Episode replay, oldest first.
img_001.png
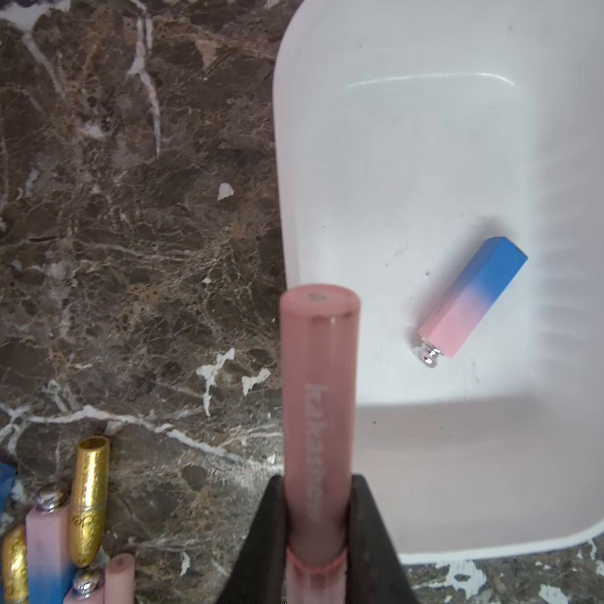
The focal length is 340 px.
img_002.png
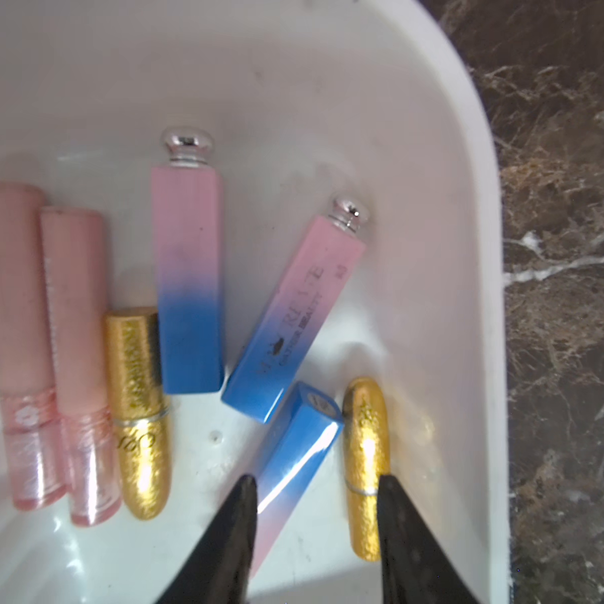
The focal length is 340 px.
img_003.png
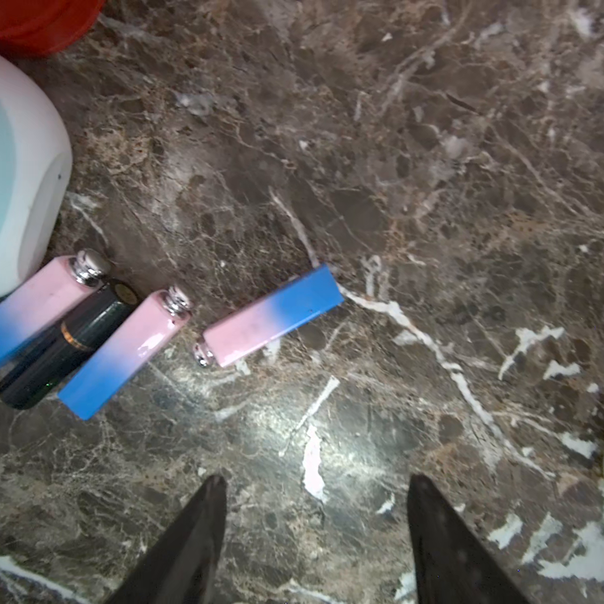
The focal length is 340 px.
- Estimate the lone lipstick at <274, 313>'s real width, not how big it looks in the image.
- roughly 0.8 inches
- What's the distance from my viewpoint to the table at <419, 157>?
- roughly 6.8 inches
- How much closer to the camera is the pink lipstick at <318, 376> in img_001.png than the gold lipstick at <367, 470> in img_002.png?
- 2.6 inches
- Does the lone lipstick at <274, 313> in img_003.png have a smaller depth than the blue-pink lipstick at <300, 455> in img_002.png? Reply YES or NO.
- NO
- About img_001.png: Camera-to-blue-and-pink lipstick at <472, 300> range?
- roughly 7.5 inches
